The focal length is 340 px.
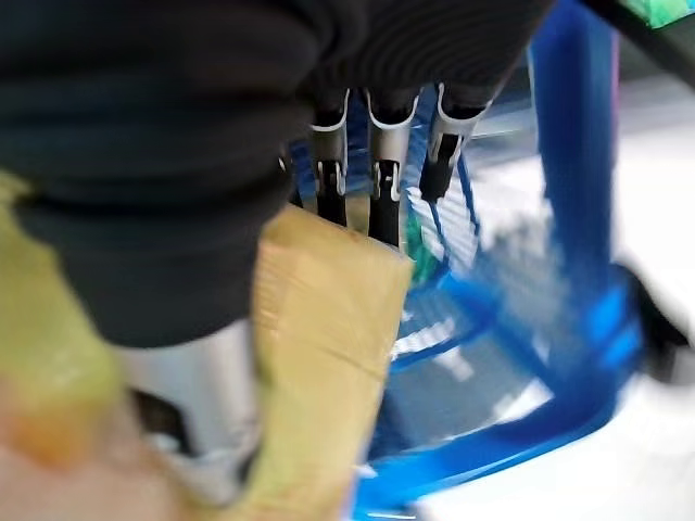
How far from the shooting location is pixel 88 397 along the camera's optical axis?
0.074m

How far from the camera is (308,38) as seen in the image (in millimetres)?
46

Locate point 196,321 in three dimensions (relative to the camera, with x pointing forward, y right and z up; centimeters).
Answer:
(5.8, -2.3, -0.8)

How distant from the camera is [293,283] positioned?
0.083 m

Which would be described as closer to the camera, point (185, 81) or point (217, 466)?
point (185, 81)

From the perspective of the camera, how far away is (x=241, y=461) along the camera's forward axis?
0.073m

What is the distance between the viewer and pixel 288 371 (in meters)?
0.081

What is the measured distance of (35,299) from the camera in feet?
0.237

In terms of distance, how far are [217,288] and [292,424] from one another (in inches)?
1.69

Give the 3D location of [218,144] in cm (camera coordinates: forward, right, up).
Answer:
(4.3, -1.4, 1.6)

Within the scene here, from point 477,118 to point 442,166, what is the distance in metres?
0.024

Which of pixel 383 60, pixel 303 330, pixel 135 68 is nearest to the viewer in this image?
pixel 135 68

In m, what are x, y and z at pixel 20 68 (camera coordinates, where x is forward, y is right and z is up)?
(0.035, -0.032, 0.022)

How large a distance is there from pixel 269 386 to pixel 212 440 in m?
0.016

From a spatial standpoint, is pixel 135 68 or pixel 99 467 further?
pixel 99 467

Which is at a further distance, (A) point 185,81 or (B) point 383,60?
(B) point 383,60

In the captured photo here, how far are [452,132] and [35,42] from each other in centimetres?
11.4

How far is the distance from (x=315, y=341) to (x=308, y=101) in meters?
0.054

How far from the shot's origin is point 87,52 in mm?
35

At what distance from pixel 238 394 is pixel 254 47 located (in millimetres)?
57

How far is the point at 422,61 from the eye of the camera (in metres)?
0.064

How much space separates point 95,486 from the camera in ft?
0.233

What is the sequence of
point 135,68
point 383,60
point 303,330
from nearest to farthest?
point 135,68
point 383,60
point 303,330
